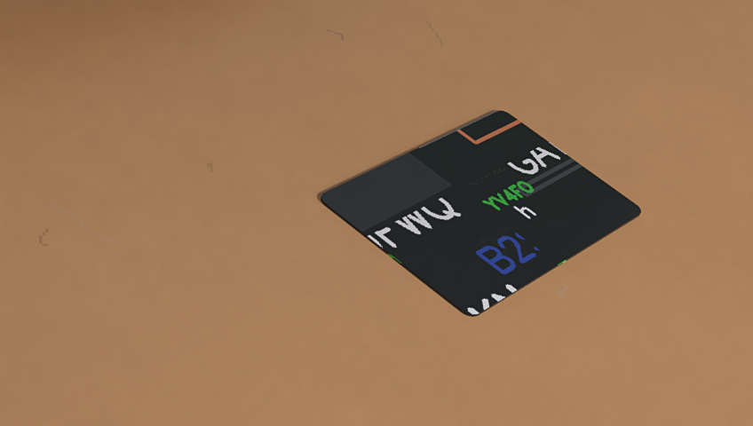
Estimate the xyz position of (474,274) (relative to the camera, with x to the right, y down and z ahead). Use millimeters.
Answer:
(25, 16, 457)

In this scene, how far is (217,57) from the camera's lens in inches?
19.79

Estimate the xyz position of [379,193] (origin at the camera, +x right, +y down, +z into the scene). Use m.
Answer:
(0.001, -0.005, 0.473)

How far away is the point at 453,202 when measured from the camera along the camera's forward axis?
1.574 feet

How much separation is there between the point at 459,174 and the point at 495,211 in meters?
0.017

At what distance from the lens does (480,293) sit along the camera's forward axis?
452 millimetres

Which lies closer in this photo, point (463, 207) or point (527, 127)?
point (463, 207)

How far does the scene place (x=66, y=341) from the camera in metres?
0.394

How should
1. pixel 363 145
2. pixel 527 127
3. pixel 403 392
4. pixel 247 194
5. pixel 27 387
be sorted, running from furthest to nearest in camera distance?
pixel 527 127 → pixel 363 145 → pixel 247 194 → pixel 403 392 → pixel 27 387

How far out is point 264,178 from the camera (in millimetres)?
464

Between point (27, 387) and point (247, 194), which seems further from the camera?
point (247, 194)

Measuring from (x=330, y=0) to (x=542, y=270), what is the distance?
0.127 metres

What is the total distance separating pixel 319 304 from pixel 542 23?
18.1 cm

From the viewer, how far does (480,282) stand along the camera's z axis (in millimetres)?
455

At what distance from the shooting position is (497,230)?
1.561 ft

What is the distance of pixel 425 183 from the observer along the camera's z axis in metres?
0.483

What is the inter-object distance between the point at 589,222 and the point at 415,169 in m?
0.051

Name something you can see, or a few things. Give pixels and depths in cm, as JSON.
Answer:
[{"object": "card", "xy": [481, 210], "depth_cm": 48.1}]
